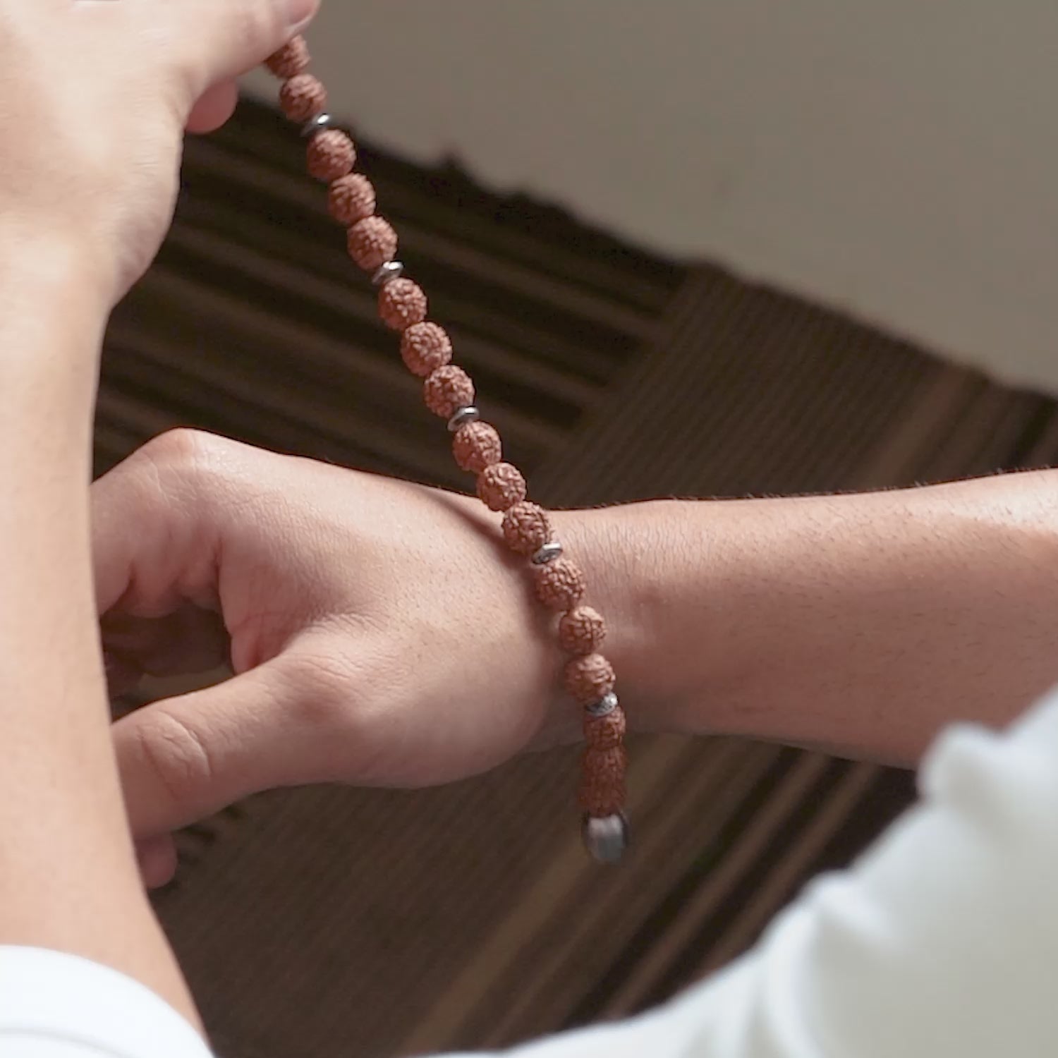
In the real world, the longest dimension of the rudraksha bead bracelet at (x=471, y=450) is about 20 centimeters.
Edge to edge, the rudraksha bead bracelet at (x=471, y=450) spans 1 centimeter.
